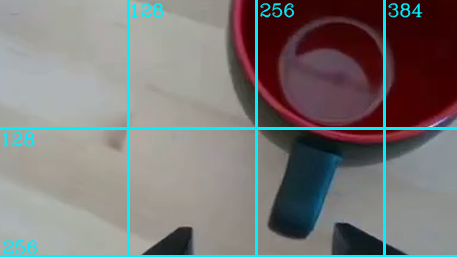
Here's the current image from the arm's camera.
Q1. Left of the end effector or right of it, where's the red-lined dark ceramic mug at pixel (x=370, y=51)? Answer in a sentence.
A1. It's right for the red-lined dark ceramic mug at pixel (x=370, y=51).

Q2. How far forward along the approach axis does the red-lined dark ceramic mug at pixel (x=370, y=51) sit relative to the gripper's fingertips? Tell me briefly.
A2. Roughly 13 cm.

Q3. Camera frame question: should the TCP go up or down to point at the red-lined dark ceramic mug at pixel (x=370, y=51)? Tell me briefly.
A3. Should be up.

